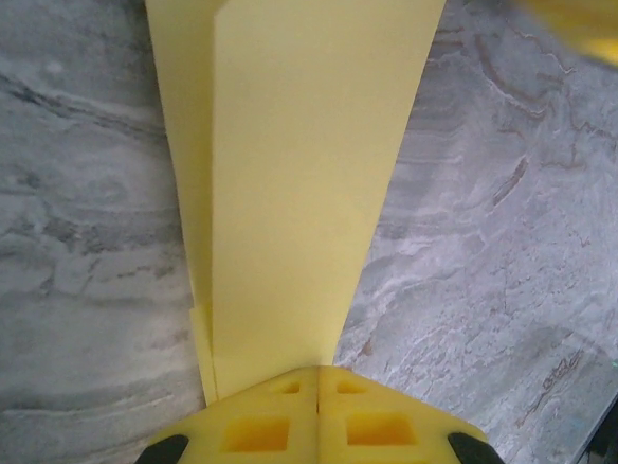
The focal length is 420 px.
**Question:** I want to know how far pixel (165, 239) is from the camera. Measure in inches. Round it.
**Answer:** Approx. 3in.

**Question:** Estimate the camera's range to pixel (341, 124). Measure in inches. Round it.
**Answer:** Approx. 3in.

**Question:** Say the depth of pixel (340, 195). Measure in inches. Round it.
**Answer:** Approx. 3in.

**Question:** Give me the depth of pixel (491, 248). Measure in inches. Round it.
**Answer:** Approx. 5in.

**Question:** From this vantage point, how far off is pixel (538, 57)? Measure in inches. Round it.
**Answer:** Approx. 5in.

